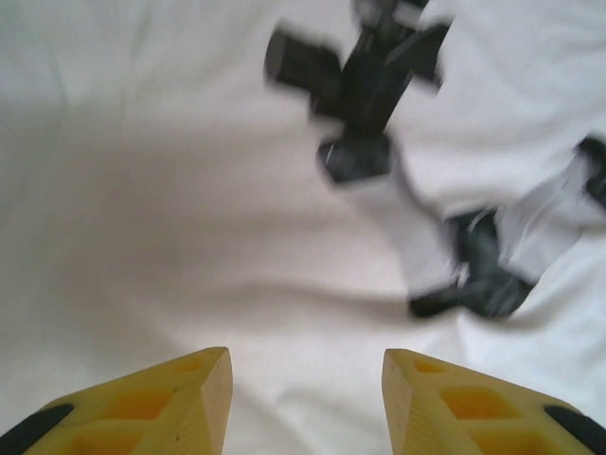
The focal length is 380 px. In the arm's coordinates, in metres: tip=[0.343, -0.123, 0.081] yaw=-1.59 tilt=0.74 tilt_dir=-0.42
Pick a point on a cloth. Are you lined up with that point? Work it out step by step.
Cloth: at (173, 227)
Spot straight below the gripper: (249, 342)
Offset right in the image ≈ -0.034 m
Offset up in the image ≈ 0.048 m
Image right, in the arm's axes = (cos(yaw), sin(yaw)) = (cos(-1.59), sin(-1.59)) = (-0.019, -1.000)
Image up, in the arm's axes = (-sin(yaw), cos(yaw)) = (1.000, -0.019)
Move = offset right × image right + offset up × image up = -0.034 × (-0.019, -1.000) + 0.048 × (1.000, -0.019) = (0.049, 0.033) m
Goal = tip + move = (0.343, -0.123) + (0.049, 0.033) = (0.392, -0.090) m
Distance to move = √(0.049² + 0.033²) = 0.059 m
Lined up (within 0.02 m)? 0.059 ≥ 0.02, so no
